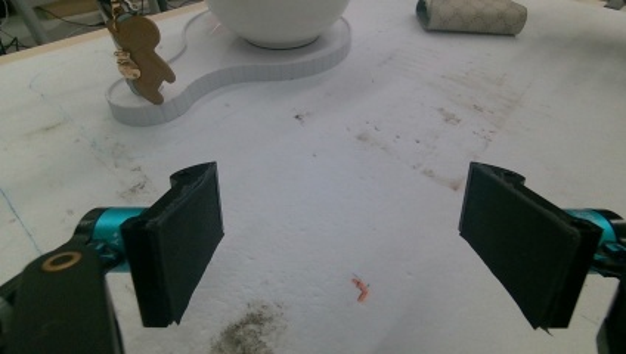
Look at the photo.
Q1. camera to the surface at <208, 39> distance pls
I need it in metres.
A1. 0.314 m

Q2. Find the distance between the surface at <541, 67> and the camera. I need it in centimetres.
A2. 32.4 cm

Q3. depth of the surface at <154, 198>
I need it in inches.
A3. 7.3 in

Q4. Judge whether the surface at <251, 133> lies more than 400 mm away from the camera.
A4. No

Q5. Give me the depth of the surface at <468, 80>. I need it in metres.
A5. 0.298 m

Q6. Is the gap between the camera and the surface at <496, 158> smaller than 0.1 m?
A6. No

